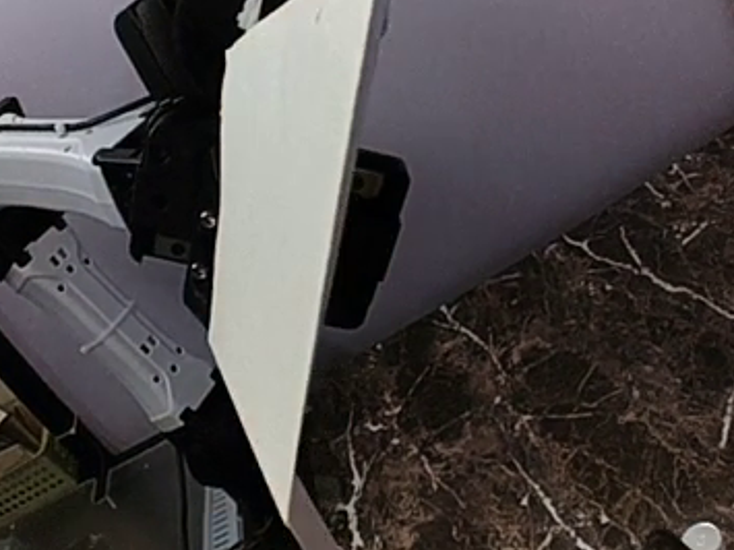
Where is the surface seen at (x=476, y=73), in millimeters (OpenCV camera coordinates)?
(119, -218, 743)

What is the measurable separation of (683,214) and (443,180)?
0.881 feet

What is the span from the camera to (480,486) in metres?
0.569

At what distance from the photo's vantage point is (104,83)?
0.676 metres

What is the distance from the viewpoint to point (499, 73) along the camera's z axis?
2.453 ft

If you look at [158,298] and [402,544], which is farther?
[158,298]

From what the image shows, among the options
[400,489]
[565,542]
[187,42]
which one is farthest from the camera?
[400,489]

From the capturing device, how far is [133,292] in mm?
773

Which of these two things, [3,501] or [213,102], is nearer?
[213,102]

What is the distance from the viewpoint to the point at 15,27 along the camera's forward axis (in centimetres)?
63.2

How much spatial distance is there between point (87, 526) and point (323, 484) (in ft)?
1.098

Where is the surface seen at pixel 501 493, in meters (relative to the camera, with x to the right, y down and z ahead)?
(0.108, 0.178, 0.553)

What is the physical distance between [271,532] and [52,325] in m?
0.369

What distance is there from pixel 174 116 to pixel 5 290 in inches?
24.17

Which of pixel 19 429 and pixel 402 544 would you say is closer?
pixel 402 544

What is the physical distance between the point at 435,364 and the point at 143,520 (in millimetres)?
372

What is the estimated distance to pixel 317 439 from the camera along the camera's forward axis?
724 millimetres

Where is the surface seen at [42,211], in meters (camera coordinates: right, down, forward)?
(-0.267, -0.048, 0.540)

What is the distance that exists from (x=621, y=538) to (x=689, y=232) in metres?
0.349

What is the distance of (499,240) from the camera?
83.2 cm

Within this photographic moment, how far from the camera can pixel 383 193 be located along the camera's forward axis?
25.5 cm

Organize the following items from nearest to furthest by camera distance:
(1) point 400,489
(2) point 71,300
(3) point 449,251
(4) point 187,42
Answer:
(4) point 187,42
(2) point 71,300
(1) point 400,489
(3) point 449,251

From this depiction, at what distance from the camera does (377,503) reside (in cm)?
61.0
